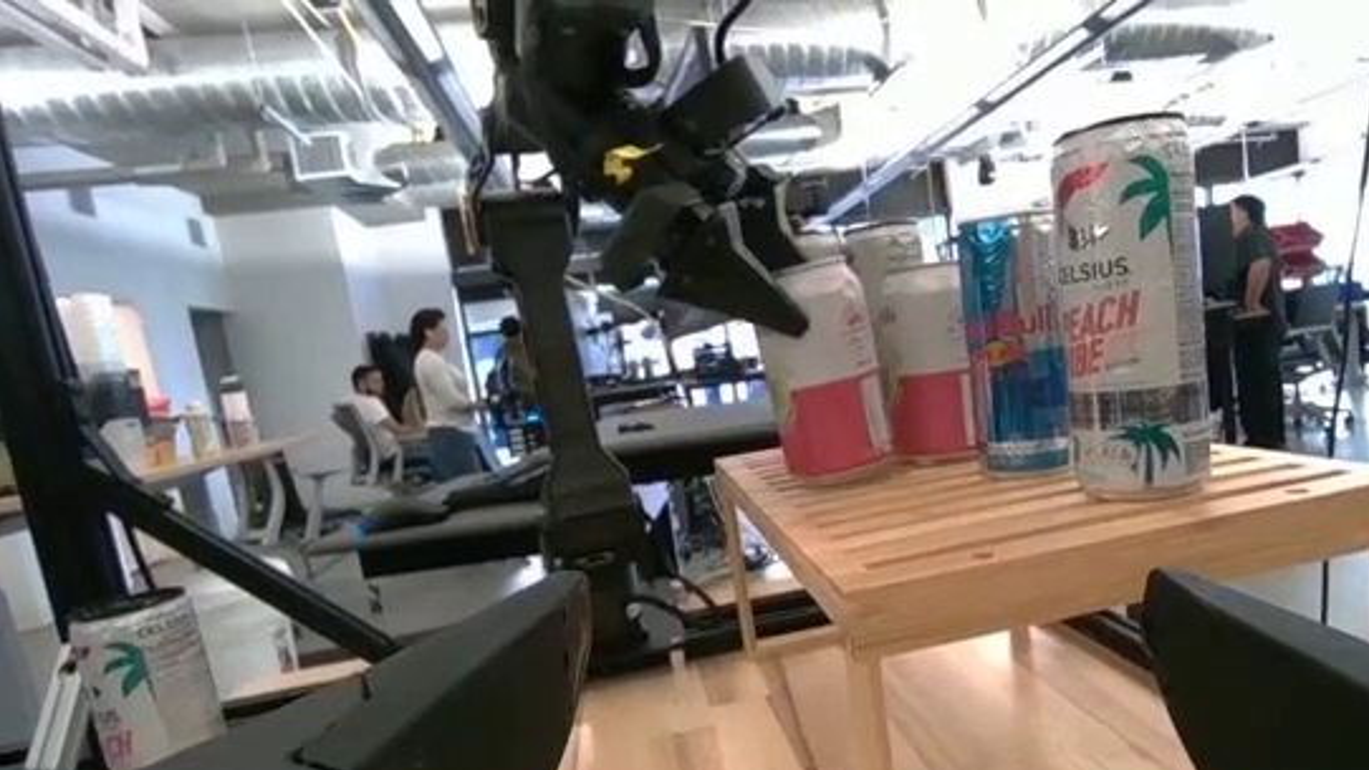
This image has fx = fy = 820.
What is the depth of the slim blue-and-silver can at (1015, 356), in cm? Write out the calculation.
Actual size ~ 13.1 cm
Opposite edges: (1001, 215), (1028, 471)
Size in the image = sqrt((1028 - 1001)**2 + (471 - 215)**2) = 257 px
Depth = focal length * actual size / size in the image = 820 * 13.1 / 257 = 41.8 cm
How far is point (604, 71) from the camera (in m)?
0.411
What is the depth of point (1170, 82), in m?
4.973
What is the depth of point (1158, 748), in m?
0.459
